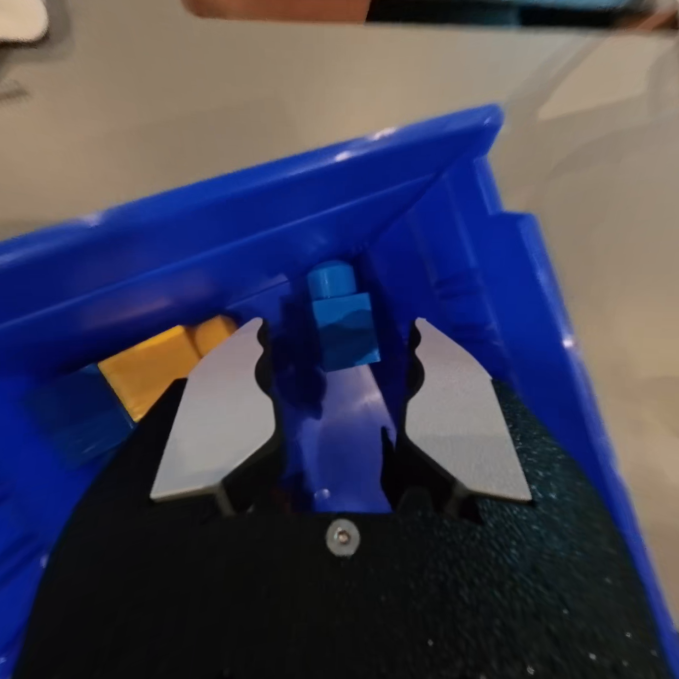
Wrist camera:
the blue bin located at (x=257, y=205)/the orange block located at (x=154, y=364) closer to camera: blue bin
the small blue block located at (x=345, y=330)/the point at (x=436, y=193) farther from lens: small blue block located at (x=345, y=330)
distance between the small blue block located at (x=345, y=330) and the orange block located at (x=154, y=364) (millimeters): 91
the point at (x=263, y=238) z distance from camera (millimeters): 101
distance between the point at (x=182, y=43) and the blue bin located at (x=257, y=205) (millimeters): 166
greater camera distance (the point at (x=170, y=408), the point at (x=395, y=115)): point at (x=395, y=115)
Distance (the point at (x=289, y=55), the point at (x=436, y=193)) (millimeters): 145
